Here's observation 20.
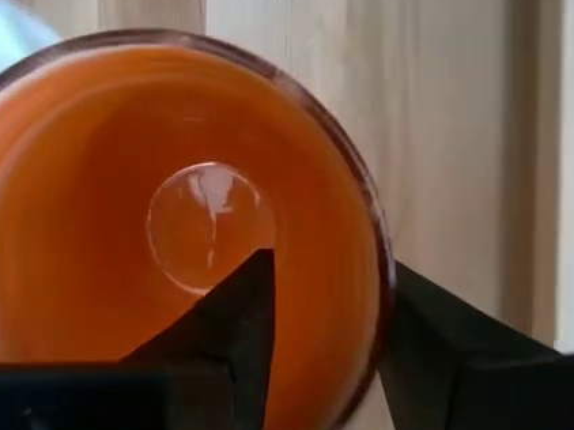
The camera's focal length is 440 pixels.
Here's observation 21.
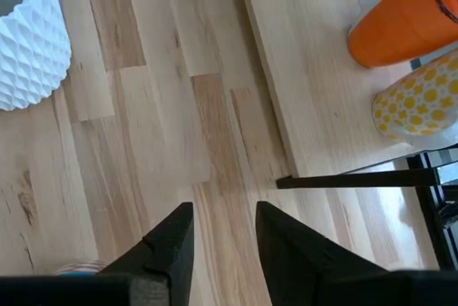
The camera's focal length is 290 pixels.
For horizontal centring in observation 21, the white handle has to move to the left.
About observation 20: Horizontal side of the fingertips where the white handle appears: left
